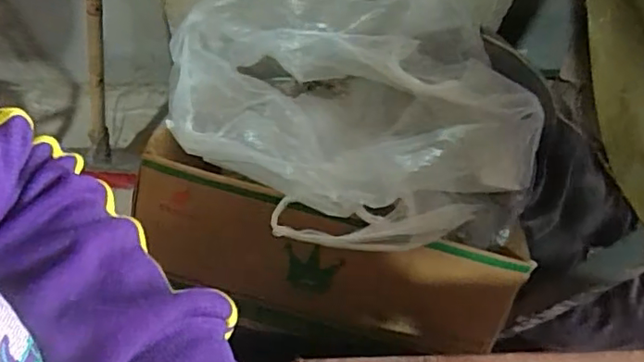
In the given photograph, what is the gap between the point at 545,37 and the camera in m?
1.227

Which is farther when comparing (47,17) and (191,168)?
(47,17)

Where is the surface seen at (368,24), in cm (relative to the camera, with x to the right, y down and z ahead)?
(5.5, -18.7, 68.0)

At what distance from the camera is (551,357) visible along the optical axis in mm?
326

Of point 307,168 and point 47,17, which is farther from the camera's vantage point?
point 47,17

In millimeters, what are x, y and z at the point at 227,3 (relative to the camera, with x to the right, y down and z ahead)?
(-111, -208, 666)

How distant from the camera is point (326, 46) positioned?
0.648m

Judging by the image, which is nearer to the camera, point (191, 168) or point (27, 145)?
point (27, 145)

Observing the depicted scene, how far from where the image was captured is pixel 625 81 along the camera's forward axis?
22.86 inches

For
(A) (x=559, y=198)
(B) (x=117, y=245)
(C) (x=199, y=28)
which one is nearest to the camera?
(B) (x=117, y=245)

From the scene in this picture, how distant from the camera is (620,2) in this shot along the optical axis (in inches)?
23.61

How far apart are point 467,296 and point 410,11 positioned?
331 mm

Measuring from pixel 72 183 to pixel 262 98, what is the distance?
35.7 centimetres

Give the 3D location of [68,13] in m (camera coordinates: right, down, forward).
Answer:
(-0.439, -0.291, 0.989)

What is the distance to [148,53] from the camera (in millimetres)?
1138

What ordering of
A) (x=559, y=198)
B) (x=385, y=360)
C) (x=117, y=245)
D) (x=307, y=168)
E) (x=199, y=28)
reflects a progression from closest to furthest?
(x=117, y=245) < (x=385, y=360) < (x=307, y=168) < (x=199, y=28) < (x=559, y=198)

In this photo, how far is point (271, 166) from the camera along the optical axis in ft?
1.743

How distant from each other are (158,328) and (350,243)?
1.052 feet

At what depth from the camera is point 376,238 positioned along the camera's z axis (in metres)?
0.553

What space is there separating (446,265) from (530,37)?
32.36 inches

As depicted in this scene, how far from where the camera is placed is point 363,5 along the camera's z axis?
668 mm

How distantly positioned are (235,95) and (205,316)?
413 millimetres

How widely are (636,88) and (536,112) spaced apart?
0.094 metres
